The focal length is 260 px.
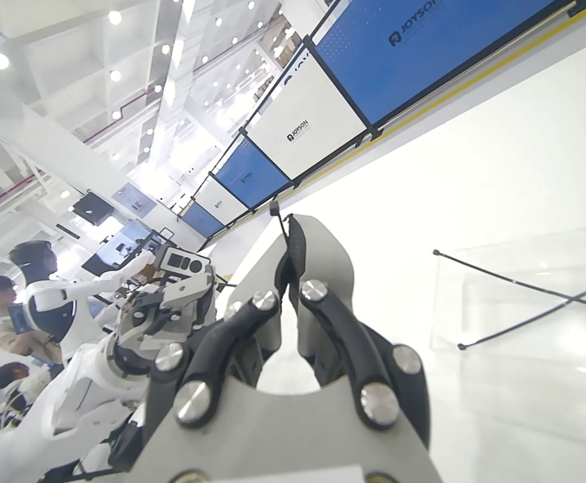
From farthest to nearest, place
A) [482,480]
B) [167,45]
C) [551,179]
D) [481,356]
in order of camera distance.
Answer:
[167,45], [551,179], [481,356], [482,480]

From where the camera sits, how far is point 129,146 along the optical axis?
6.55m

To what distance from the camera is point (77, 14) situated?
457.2cm

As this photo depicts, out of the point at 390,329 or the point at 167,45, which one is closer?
the point at 390,329

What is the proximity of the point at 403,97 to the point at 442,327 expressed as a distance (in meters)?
2.47

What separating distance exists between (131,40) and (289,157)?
6.01 metres

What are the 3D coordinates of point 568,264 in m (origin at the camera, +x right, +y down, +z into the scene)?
(0.211, 0.017, 0.184)

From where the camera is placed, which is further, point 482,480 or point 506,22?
point 506,22

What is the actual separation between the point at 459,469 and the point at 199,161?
776.0 centimetres

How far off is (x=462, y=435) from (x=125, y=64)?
8.44 m

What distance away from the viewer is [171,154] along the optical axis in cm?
665.8

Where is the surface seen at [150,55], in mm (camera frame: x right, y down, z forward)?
(-3607, -4758, 6026)

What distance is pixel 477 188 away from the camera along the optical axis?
0.30 meters

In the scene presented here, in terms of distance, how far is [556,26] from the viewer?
4.596 ft

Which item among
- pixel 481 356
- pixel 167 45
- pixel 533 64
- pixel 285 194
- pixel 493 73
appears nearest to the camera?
pixel 481 356

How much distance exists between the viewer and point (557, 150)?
0.25 meters

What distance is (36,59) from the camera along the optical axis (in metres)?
4.78

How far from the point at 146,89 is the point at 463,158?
333.60 inches

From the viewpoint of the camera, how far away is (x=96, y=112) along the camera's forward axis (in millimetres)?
6015

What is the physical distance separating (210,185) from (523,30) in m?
3.84

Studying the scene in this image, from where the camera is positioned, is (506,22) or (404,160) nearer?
(404,160)

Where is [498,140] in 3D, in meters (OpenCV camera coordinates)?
(0.281, -0.139, 0.325)

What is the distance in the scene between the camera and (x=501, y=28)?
157.0 cm
